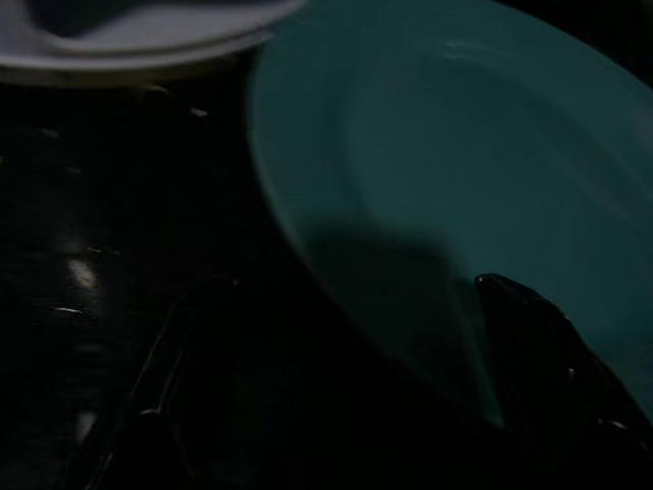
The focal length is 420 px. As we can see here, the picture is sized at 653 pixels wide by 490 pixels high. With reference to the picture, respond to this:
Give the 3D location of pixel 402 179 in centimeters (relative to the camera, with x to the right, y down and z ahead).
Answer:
(2.4, -2.1, 14.1)

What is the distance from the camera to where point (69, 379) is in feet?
0.32

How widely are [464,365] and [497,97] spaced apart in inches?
5.15

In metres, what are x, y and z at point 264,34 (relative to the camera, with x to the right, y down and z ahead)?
(-0.024, -0.075, 0.150)

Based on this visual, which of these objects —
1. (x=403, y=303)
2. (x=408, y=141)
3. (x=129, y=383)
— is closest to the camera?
(x=129, y=383)

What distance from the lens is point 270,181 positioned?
0.12 m

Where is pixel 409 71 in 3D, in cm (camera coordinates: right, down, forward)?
(3.2, -6.9, 16.9)

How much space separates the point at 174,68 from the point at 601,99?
0.19 metres

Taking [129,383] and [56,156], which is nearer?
[129,383]

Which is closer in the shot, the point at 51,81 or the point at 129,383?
the point at 129,383

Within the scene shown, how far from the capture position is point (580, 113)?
0.20 metres

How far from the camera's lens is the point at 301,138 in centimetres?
13.2

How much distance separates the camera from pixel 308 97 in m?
0.14

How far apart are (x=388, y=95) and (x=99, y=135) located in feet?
0.33

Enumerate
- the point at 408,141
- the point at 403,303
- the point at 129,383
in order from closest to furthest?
1. the point at 129,383
2. the point at 403,303
3. the point at 408,141

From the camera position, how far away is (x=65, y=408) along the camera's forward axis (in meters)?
0.09

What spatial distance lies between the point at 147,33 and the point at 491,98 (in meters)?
0.14

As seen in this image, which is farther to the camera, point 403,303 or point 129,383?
point 403,303

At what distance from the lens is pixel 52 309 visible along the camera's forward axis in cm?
10.8

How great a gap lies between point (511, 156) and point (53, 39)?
16.8 cm

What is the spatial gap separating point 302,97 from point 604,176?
5.40 inches

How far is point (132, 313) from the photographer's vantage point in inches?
4.25

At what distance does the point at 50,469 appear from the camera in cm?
9.2
